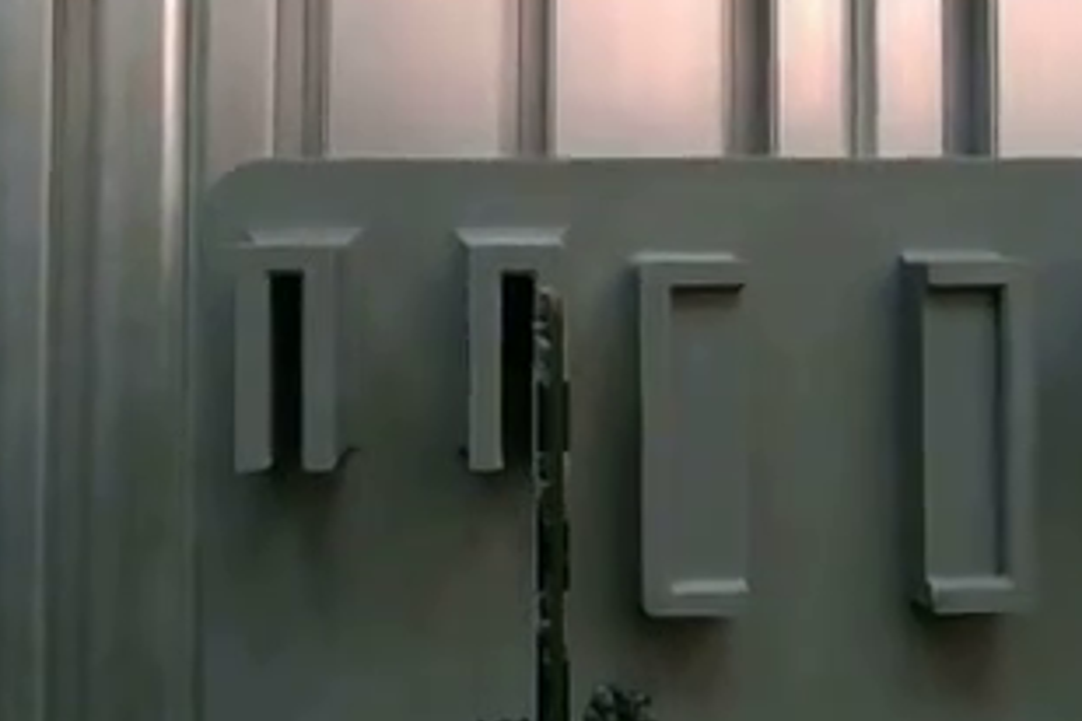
spatial distance the grey plastic holder plate seen at (922, 607) to the grey rectangular slot holder seen at (968, 309) ... 5.2cm
sensor-to-grey rectangular slot holder seen at (968, 309) distance ... 23.0cm
the grey rectangular slot holder seen at (968, 309) span across ... 2.0cm
longest side of the grey rectangular slot holder seen at (968, 309) ... 5.9cm
